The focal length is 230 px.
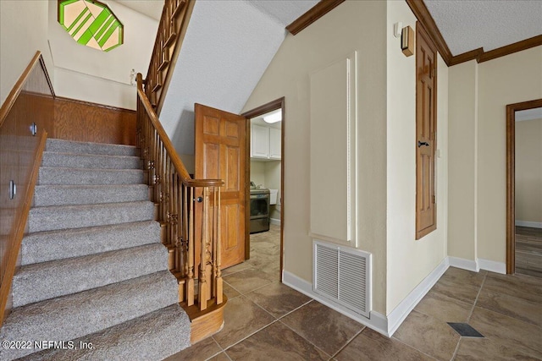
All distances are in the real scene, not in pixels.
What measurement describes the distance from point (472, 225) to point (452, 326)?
5.41 feet

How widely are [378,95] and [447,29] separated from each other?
1.50 meters

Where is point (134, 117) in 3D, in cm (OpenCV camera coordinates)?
(-244, -113, 403)

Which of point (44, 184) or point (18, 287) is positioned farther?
point (44, 184)

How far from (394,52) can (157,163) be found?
2.25 meters

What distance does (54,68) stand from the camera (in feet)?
10.8

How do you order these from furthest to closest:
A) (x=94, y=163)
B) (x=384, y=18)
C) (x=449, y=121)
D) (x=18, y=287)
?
1. (x=449, y=121)
2. (x=94, y=163)
3. (x=384, y=18)
4. (x=18, y=287)

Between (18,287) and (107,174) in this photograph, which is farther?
(107,174)

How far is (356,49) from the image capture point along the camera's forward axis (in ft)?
5.99

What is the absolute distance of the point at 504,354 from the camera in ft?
4.70

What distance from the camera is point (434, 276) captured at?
2.43 meters

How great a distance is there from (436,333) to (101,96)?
5112 mm

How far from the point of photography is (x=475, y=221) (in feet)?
9.14

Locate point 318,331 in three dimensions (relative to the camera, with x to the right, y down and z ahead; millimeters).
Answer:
(351, 1113, 1656)

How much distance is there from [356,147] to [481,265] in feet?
8.31

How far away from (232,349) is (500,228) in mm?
3272

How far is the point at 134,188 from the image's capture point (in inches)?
88.3

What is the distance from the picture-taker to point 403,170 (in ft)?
6.11

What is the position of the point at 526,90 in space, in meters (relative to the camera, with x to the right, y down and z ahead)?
(2.88, -1.02, 2.54)

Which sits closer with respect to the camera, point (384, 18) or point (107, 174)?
point (384, 18)

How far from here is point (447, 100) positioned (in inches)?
115

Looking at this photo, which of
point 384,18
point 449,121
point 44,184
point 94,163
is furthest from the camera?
point 449,121

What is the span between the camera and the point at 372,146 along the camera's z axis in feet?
5.65
